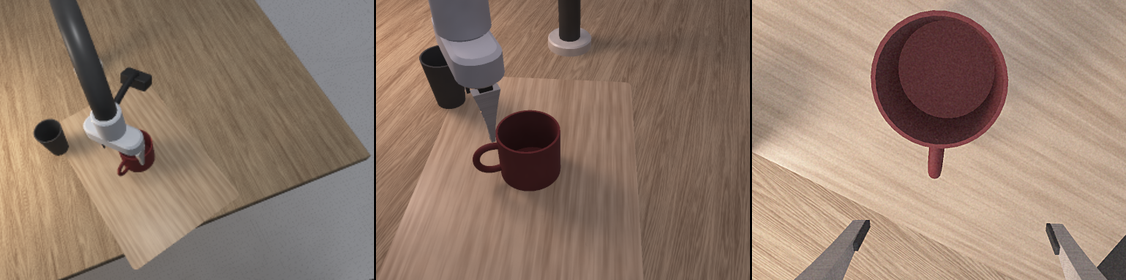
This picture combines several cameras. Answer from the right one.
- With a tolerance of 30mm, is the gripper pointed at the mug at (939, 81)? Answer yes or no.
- no
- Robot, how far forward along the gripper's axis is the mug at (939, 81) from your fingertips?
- 5.3in
